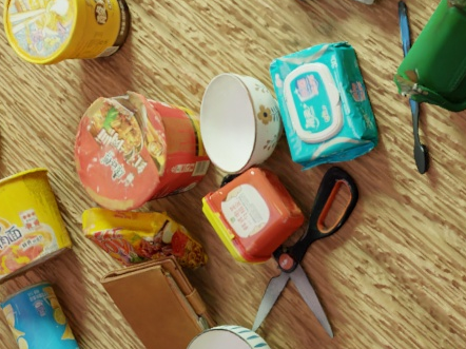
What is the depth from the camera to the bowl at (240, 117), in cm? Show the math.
Edge pixels: (233, 73), (233, 173)
Real size across the line of sight ≈ 11.4 cm
Size in pixels = 173 - 73 = 100 px
Focal length ≈ 970 px
Depth = focal length · real size / size in pixels = 970 · 11.4 / 100 = 110.6 cm
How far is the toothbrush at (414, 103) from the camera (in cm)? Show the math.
Edge pixels: (399, 0), (423, 173)
Real size across the line of sight ≈ 18.7 cm
Size in pixels = √((423 - 399)² + (173 - 0)²) = 175 px
Depth = focal length · real size / size in pixels = 970 · 18.7 / 175 = 103.7 cm
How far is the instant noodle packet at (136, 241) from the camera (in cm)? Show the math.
Edge pixels: (84, 233), (202, 244)
Real size across the line of sight ≈ 14.1 cm
Size in pixels = √((202 - 84)² + (244 - 233)²) = 119 px
Depth = focal length · real size / size in pixels = 970 · 14.1 / 119 = 114.9 cm
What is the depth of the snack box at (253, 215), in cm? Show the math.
Edge pixels: (223, 185), (271, 258)
Real size across the line of sight ≈ 9.6 cm
Size in pixels = √((271 - 223)² + (258 - 185)²) = 87 px
Depth = focal length · real size / size in pixels = 970 · 9.6 / 87 = 107.0 cm
